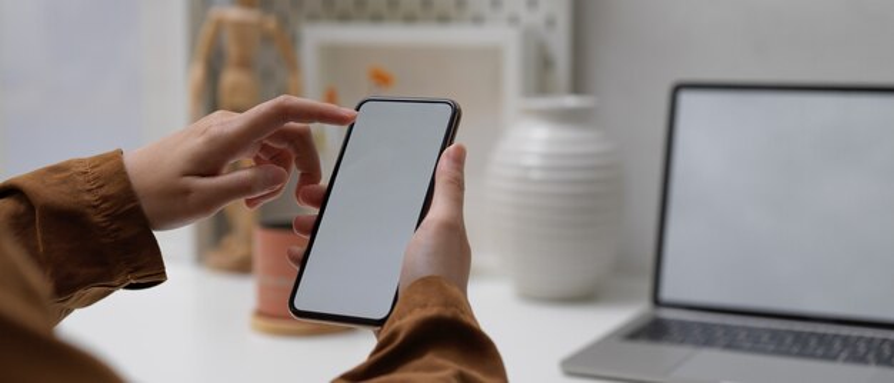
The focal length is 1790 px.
| camera-nearest of the smartphone and point x=587, y=249 | smartphone |
| dist the smartphone at pixel x=372, y=209 to point x=66, y=282 (cm) | 20.2 |
| camera range to point x=66, y=282 (cm) | 114.0 |
| nearer of point x=326, y=200 and point x=747, y=147 | point x=326, y=200 |
